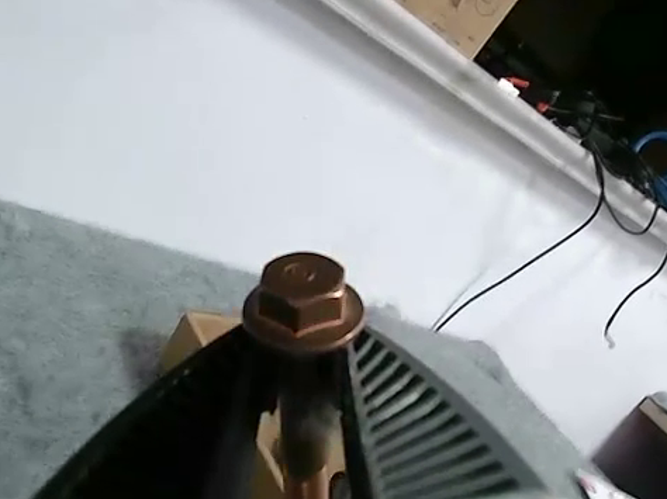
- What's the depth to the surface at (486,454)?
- Looks like 3.6 inches.
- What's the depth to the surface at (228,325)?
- Looks like 15.4 inches.
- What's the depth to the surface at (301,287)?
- Looks like 4.6 inches.
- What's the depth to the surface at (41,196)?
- Looks like 17.7 inches.
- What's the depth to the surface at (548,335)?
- Looks like 35.4 inches.
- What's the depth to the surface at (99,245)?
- Looks like 18.2 inches.
